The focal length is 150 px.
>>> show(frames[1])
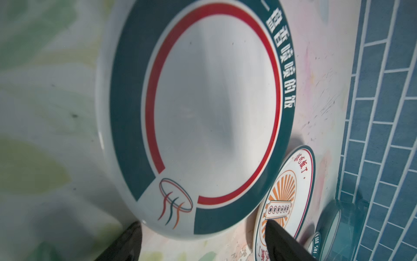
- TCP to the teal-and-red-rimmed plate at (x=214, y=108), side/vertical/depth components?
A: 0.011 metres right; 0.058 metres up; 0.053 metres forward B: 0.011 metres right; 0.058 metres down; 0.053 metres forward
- A
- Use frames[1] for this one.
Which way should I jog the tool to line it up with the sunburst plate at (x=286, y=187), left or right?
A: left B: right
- B
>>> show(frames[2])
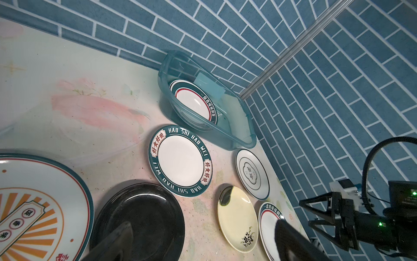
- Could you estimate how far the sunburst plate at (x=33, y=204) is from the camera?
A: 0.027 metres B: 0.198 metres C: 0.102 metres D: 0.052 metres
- B
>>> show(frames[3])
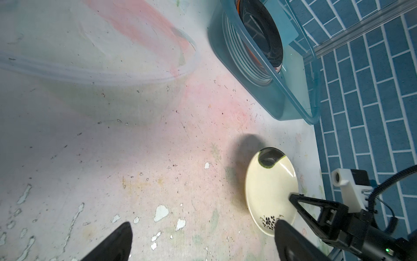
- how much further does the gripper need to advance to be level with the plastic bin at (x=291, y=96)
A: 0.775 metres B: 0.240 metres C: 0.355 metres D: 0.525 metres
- B
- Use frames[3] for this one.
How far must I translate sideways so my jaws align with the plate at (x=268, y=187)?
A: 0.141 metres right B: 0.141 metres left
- A
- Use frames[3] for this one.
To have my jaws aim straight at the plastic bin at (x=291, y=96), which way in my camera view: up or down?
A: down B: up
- B
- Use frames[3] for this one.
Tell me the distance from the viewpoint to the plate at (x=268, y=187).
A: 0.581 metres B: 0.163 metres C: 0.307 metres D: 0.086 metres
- C
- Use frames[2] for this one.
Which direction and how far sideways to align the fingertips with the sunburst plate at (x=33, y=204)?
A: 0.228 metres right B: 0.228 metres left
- B
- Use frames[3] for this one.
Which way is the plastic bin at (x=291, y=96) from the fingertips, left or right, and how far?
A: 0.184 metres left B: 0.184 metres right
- B
